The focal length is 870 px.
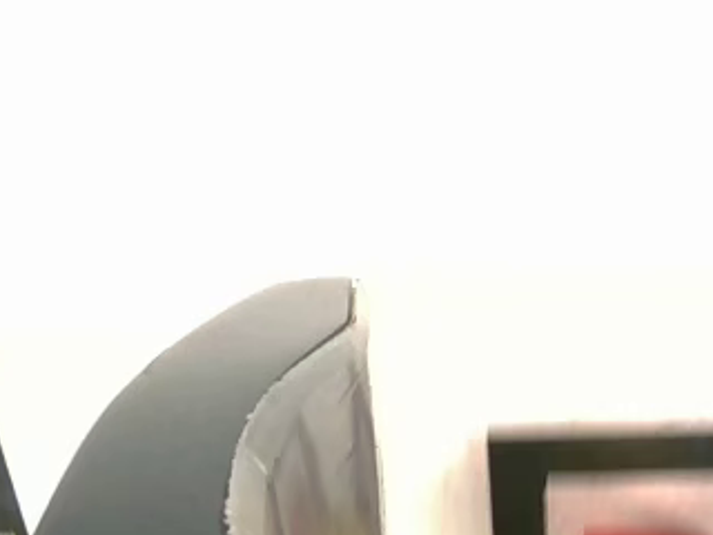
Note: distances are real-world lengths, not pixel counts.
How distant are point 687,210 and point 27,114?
196mm

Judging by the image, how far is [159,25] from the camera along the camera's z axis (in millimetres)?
255

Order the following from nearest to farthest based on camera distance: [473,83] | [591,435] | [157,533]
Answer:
[157,533] < [473,83] < [591,435]

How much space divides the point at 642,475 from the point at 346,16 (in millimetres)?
164

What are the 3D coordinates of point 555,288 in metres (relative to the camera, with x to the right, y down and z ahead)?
(0.059, 0.007, 0.257)

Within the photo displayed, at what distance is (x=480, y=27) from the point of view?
0.242 m

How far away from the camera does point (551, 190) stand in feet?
0.820

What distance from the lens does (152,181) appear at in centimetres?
26.9

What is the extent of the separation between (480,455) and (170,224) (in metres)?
0.122

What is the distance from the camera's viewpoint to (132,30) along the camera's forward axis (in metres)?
0.257

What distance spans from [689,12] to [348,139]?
0.096m

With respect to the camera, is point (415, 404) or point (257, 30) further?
point (415, 404)

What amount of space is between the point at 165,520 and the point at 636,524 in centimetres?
23.1

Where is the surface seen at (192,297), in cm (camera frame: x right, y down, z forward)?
(-5.2, 1.0, 27.7)

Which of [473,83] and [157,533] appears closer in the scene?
[157,533]

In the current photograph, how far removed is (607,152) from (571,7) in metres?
0.039

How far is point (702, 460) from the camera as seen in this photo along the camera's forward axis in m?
0.263

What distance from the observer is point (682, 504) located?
267 millimetres

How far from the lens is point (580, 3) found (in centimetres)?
23.6

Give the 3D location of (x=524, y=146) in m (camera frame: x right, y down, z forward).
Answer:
(0.047, -0.033, 0.248)

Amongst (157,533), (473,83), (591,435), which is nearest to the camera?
(157,533)

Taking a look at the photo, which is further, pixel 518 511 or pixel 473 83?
pixel 518 511

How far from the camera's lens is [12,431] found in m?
0.302
